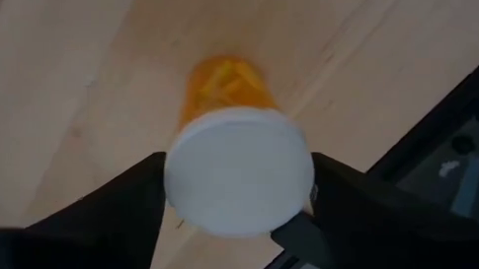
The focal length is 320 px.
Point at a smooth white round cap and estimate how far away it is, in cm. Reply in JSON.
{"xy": [239, 162], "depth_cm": 9.1}
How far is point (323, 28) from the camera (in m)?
0.14
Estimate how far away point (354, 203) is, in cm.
7.7
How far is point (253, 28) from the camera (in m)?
0.14
